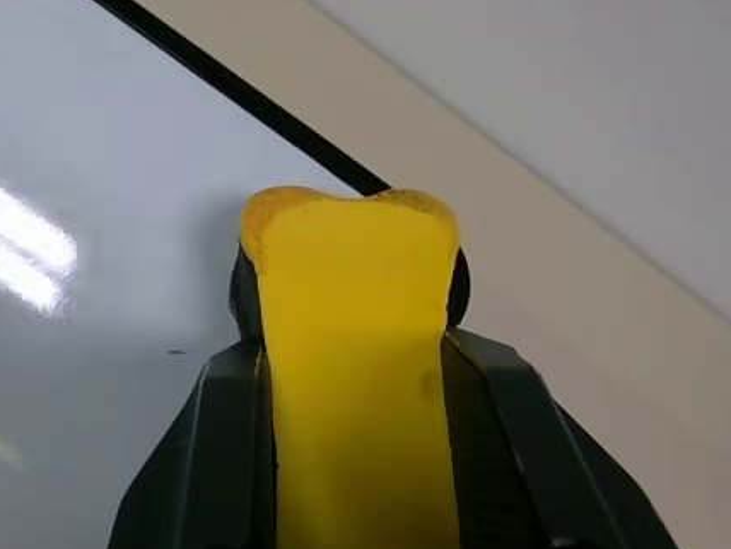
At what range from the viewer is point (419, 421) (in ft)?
0.310

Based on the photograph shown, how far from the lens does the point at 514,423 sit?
75mm

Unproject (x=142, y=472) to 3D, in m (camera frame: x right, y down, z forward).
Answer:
(-0.023, 0.021, 0.067)

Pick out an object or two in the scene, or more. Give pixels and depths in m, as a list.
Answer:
- eraser [350,402]: 0.093 m

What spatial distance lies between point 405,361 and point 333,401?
13 mm

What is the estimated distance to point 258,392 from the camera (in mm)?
82

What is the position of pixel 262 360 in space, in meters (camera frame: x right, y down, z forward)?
(-0.014, 0.012, 0.092)

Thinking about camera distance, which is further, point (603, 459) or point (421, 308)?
point (421, 308)

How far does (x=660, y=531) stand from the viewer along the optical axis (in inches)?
2.67

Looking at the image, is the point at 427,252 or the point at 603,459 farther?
the point at 427,252

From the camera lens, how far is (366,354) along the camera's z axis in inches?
3.82

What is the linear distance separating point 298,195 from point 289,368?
28 millimetres

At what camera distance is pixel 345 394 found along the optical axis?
0.093m

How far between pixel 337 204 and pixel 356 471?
0.127ft

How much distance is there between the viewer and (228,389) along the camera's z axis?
3.13 inches

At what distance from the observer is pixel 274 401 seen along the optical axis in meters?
0.090

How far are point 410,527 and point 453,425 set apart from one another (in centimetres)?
1.5
